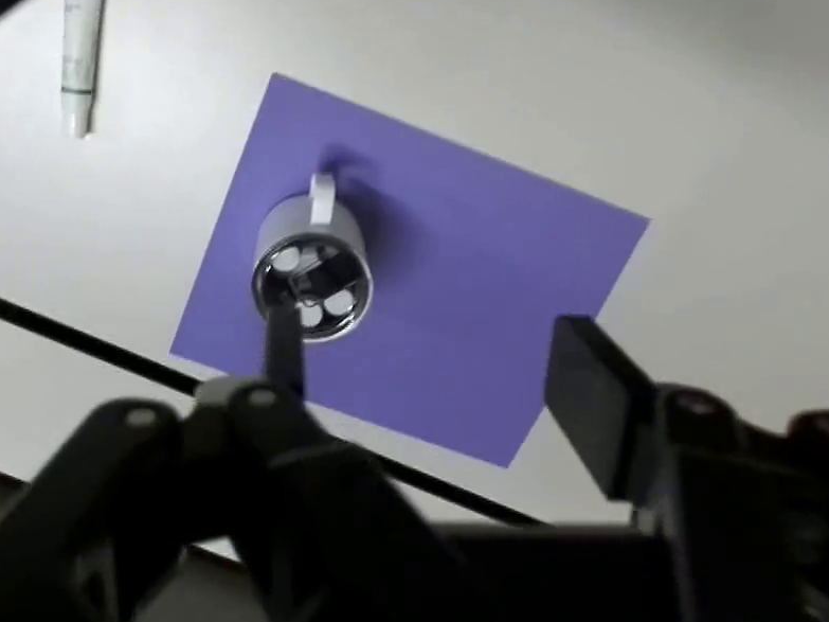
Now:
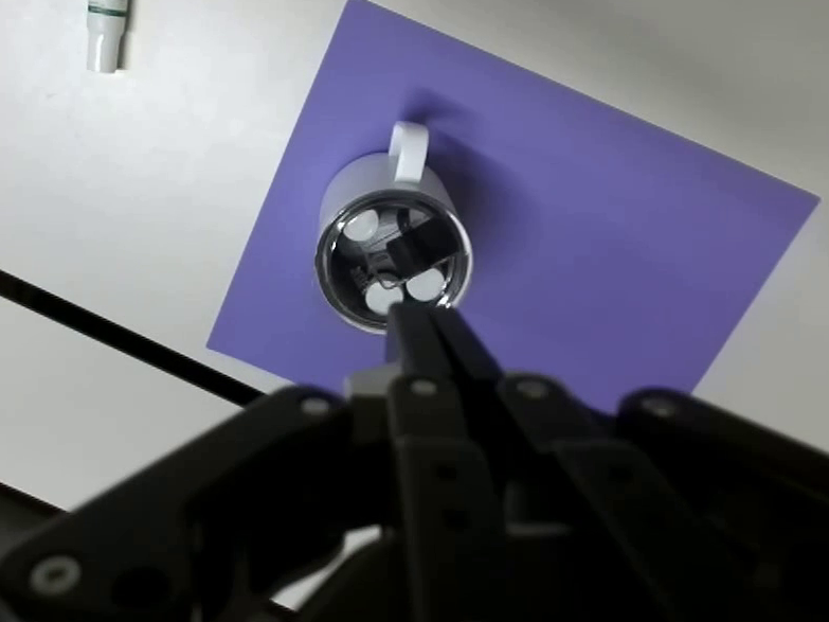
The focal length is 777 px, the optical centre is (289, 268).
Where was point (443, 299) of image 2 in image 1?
[351, 314]
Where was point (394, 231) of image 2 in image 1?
[314, 261]
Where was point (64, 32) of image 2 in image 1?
[42, 106]
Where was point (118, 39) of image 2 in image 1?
[86, 111]
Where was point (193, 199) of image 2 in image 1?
[153, 235]
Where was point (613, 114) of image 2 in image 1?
[486, 161]
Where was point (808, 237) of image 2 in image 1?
[643, 252]
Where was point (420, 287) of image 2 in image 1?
[335, 305]
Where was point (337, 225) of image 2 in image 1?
[267, 258]
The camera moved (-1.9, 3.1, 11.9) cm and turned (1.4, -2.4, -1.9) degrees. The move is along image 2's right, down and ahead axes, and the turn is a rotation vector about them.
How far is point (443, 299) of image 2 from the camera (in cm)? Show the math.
In image 1: (351, 314)
Lens distortion: small
Corrected for the turn = (351, 314) rotated by (-1.4, 2.4, 1.9) degrees = (382, 336)
Shift in x = 382 - 443 = -61 px
Pixels from centre = 382 - 289 = 93 px
Depth = (focal length * move right - pixels from centre * move ahead) / shift = (777 * (-1.9) - 93 * 11.9) / (-61) = (-1476.3 - 1106.7) / (-61) = -2583 / (-61) = 42.3 cm
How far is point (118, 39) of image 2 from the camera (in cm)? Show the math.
In image 1: (86, 111)
Lens distortion: small
Corrected for the turn = (86, 111) rotated by (-1.4, 2.4, 1.9) degrees = (126, 126)
Shift in y = 126 - 39 = 87 px
Pixels from centre = 126 - 268 = -142 px
Depth = (focal length * move down - pixels from centre * move ahead) / shift = (777 * 3.1 - (-142) * 11.9) / 87 = (2408.7 - (-1689.8)) / 87 = 4098.5 / 87 = 47.1 cm
